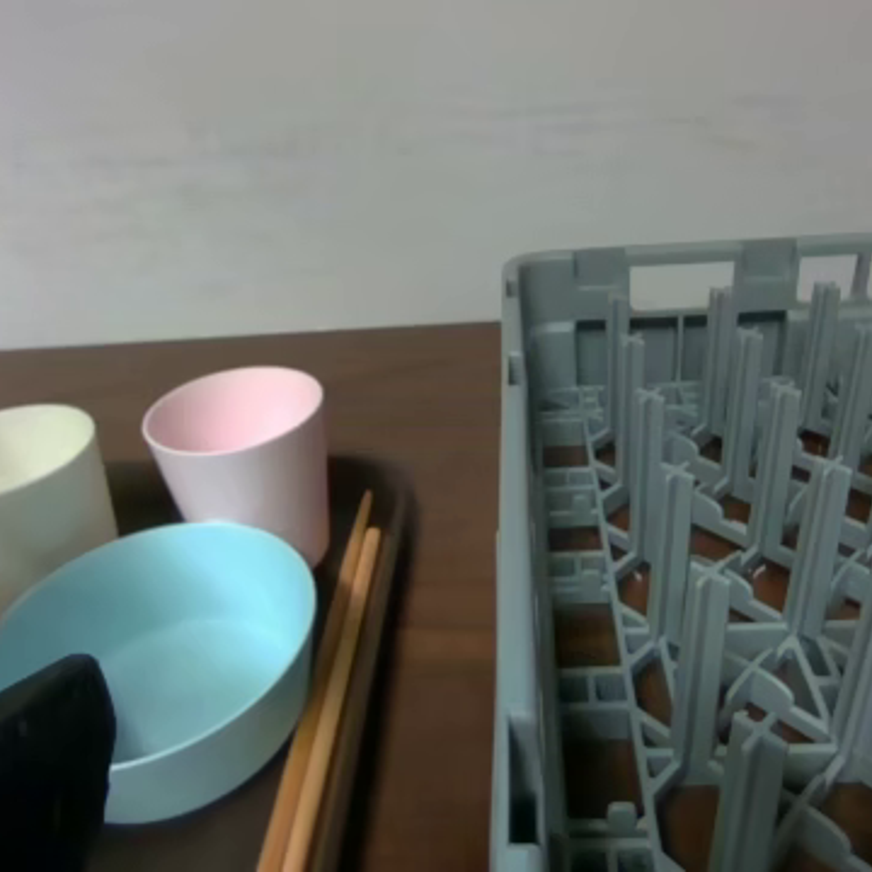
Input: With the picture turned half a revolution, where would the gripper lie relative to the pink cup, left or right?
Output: left
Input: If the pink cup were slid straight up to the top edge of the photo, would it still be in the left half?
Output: yes
